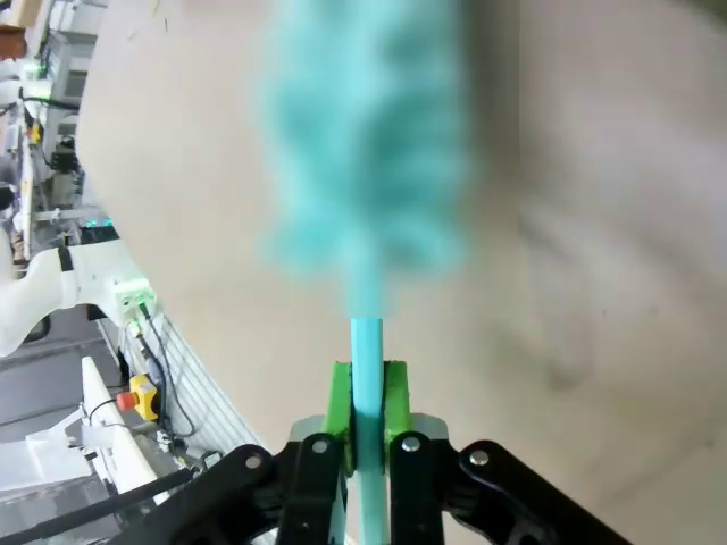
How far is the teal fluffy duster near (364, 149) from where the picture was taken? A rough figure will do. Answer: 10 centimeters, roughly.
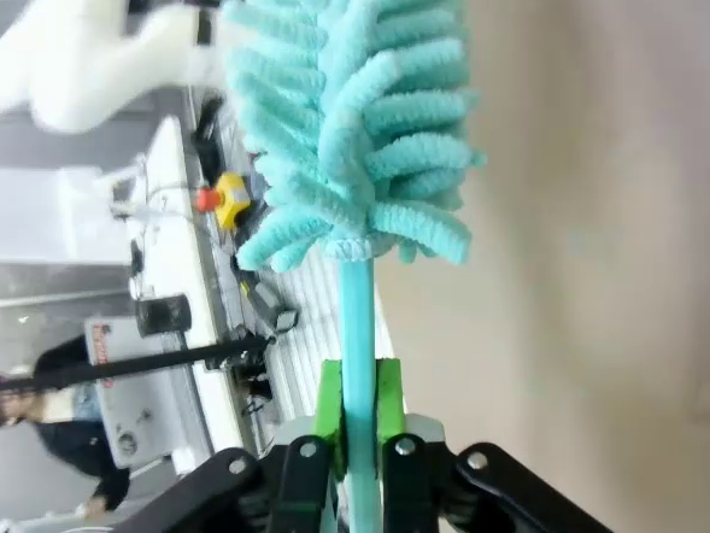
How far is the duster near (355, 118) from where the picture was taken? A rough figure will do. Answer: 9 centimeters, roughly.
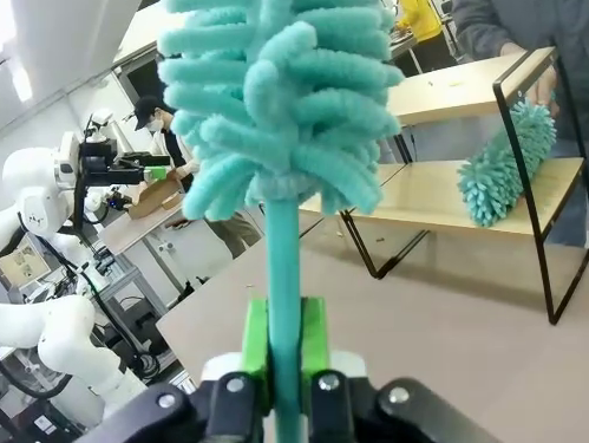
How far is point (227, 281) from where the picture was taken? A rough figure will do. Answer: 123 centimeters, roughly.
